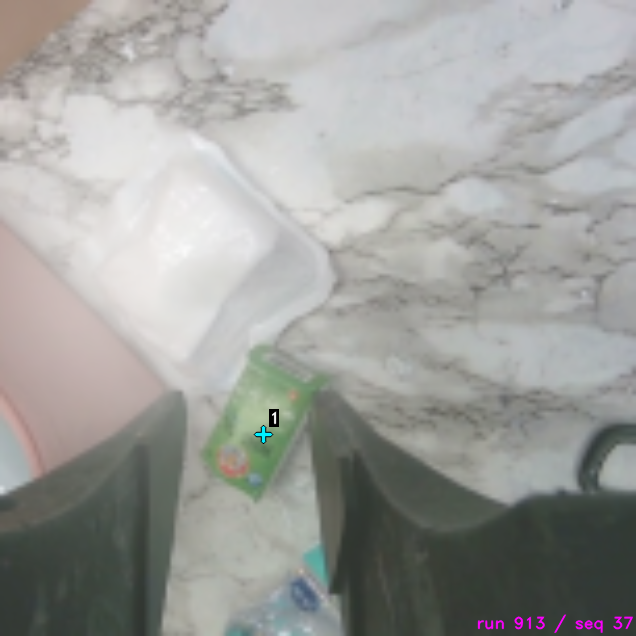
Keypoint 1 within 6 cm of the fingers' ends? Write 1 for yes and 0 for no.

0

